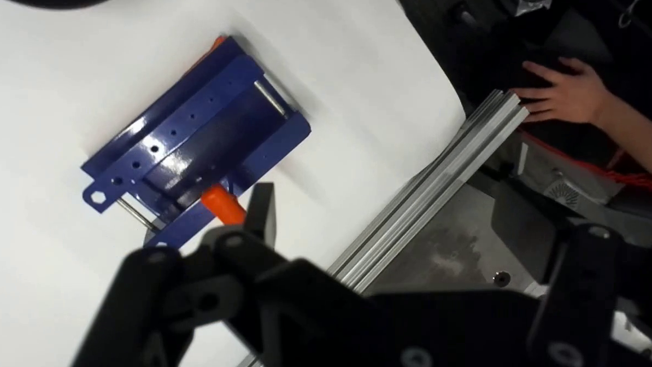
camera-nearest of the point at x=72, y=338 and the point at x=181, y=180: the point at x=181, y=180
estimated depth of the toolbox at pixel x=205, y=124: 40.9 centimeters
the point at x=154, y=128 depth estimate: 39.5 centimeters
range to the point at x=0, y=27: 36.6 centimeters
